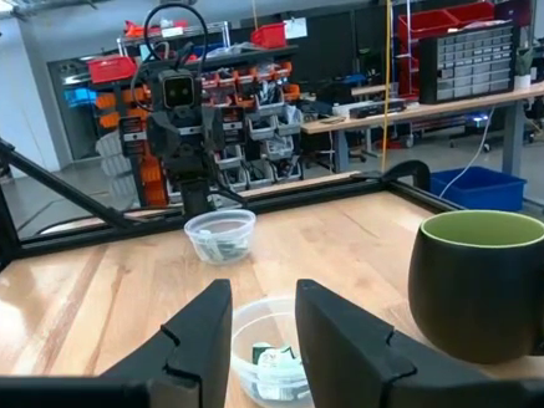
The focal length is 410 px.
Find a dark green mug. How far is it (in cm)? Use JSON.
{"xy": [487, 261], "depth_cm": 27.9}
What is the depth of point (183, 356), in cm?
6.4
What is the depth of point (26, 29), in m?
4.713
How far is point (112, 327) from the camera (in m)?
0.465
